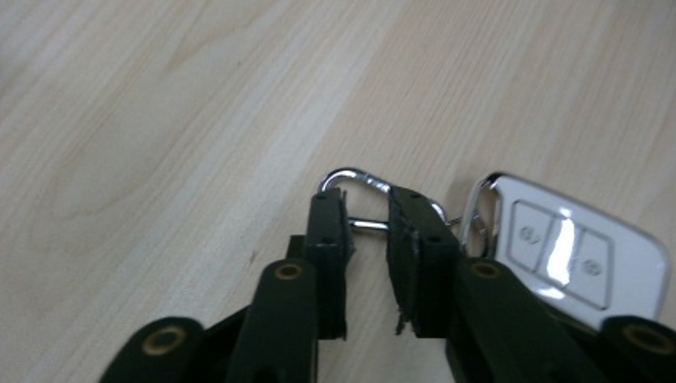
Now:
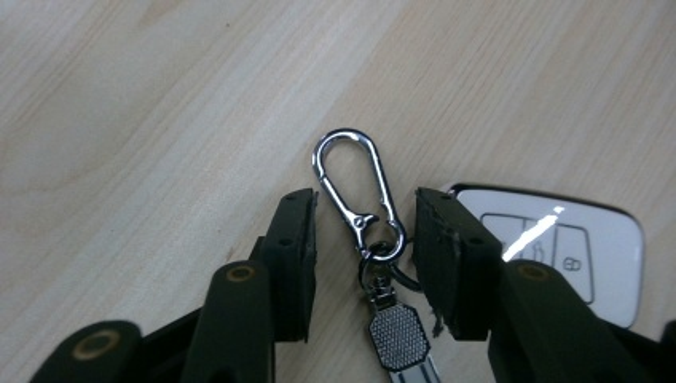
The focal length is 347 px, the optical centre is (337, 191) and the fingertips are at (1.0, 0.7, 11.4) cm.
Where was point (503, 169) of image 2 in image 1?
[492, 161]
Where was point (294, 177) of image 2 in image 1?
[305, 185]
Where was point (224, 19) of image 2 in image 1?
[235, 59]
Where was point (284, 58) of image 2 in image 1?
[288, 85]
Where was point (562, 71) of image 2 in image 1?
[532, 72]
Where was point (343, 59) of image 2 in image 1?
[339, 81]
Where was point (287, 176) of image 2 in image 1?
[299, 184]
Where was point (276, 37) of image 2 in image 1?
[280, 69]
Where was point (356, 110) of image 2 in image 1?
[354, 123]
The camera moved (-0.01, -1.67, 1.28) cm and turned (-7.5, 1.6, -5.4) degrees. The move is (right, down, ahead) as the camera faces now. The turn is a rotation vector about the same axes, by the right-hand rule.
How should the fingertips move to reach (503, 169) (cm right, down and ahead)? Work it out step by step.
Match in image 1: (492, 161)
Lens distortion: small
Without the rotation = (492, 161) rotated by (7.5, -1.6, 5.4) degrees = (487, 130)
Shift in y = 130 - 169 = -39 px
Pixels from centre = 130 - 191 = -61 px
Depth = (focal length * move down - pixels from centre * move ahead) / shift = (347 * (-1.67) - (-61) * 1.28) / (-39) = (-579.49 - (-78.08)) / (-39) = -501.41 / (-39) = 12.9 cm
Right of the camera = (x - centre x) * depth / focal length = (503 - 337) * 12.9 / 347 = 6.2 cm
Down from the camera = (y - centre y) * depth / focal length = (169 - 191) * 12.9 / 347 = -0.8 cm
From the fingertips = (right, down, depth) - fingertips = (6.2, -0.8, 12.9) - (1.0, 0.7, 11.4) = (5.2, -1.5, 1.5) cm
Between the fingers? no
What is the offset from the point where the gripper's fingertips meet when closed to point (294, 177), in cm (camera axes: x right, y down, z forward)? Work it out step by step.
Match in image 1: (305, 185)
Lens distortion: small
Without the rotation = (305, 185) rotated by (7.5, -1.6, 5.4) degrees = (298, 136)
Shift in y = 136 - 177 = -41 px
Pixels from centre = 136 - 191 = -55 px
Depth = (focal length * move down - pixels from centre * move ahead) / shift = (347 * (-1.67) - (-55) * 1.28) / (-41) = (-579.49 - (-70.4)) / (-41) = -509.09 / (-41) = 12.4 cm
Right of the camera = (x - centre x) * depth / focal length = (294 - 337) * 12.4 / 347 = -1.5 cm
Down from the camera = (y - centre y) * depth / focal length = (177 - 191) * 12.4 / 347 = -0.5 cm
From the fingertips = (right, down, depth) - fingertips = (-1.5, -0.5, 12.4) - (1.0, 0.7, 11.4) = (-2.5, -1.2, 1.0) cm
Between the fingers? maybe
